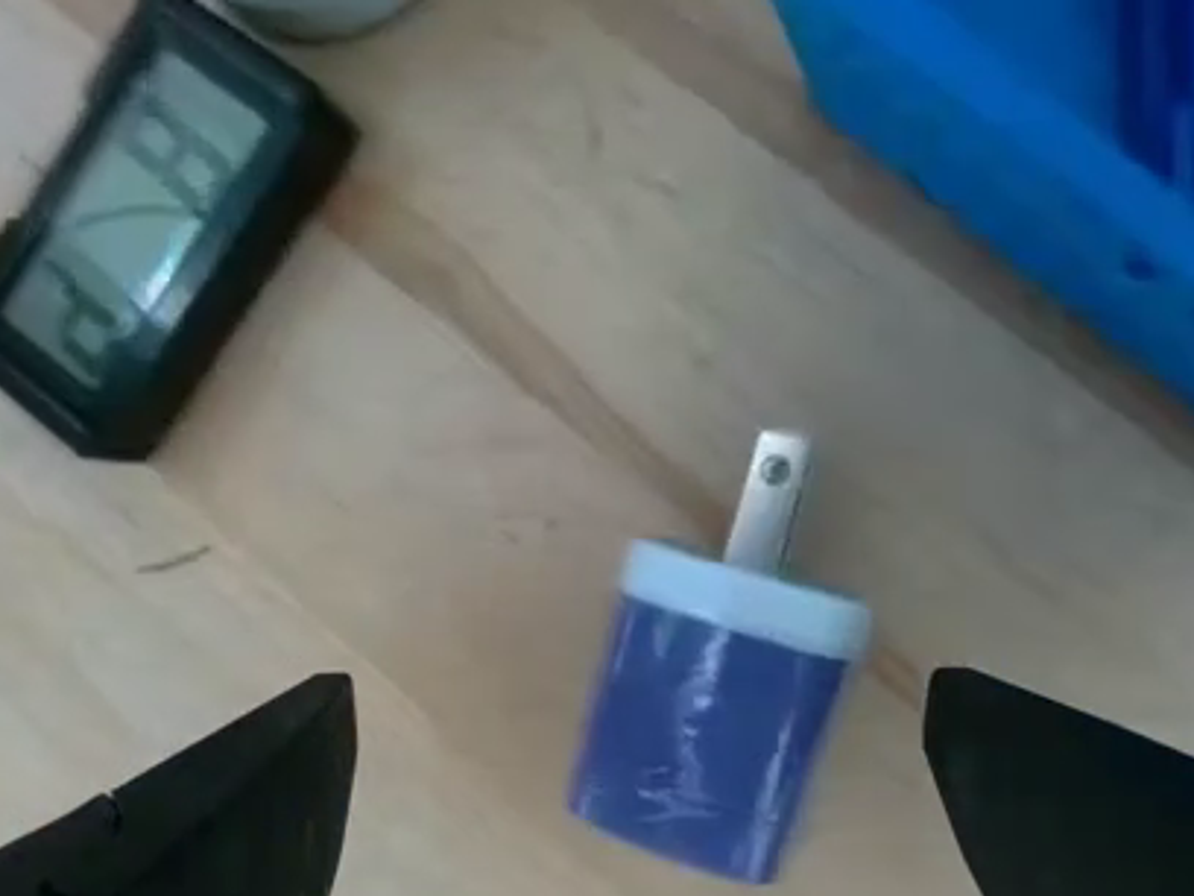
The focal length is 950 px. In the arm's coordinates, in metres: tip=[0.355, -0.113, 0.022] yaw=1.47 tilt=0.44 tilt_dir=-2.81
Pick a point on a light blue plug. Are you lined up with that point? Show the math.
Light blue plug: pixel (721, 704)
Where the gripper would land: (639, 701)
Error right in the picture ≈ 0.010 m
Error up in the picture ≈ 0.001 m
Picture right, in the arm's axes = (cos(yaw), sin(yaw)) = (cos(1.47), sin(1.47)) = (0.101, 0.995)
Picture up, in the arm's axes = (-sin(yaw), cos(yaw)) = (-0.995, 0.101)
Move = error right × picture right + error up × picture up = 0.010 × (0.101, 0.995) + 0.001 × (-0.995, 0.101) = (0.000, 0.010) m
New position = tip + move = (0.355, -0.113) + (0.000, 0.010) = (0.355, -0.103) m
Length of the move = √(0.000² + 0.010²) = 0.010 m
Lined up (within 0.02 m)? 0.010 < 0.02, so yes
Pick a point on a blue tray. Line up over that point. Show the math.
Blue tray: pixel (1101, 203)
Where the gripper would land: (639, 701)
Error right in the picture ≈ 0.039 m
Error up in the picture ≈ 0.043 m
Picture right, in the arm's axes = (cos(yaw), sin(yaw)) = (cos(1.47), sin(1.47)) = (0.101, 0.995)
Picture up, in the arm's axes = (-sin(yaw), cos(yaw)) = (-0.995, 0.101)
Move = error right × picture right + error up × picture up = 0.039 × (0.101, 0.995) + 0.043 × (-0.995, 0.101) = (-0.039, 0.043) m
New position = tip + move = (0.355, -0.113) + (-0.039, 0.043) = (0.316, -0.070) m
Length of the move = √((-0.039)² + 0.043²) = 0.058 m
Lined up already (within 0.02 m)? 0.058 ≥ 0.02, so no
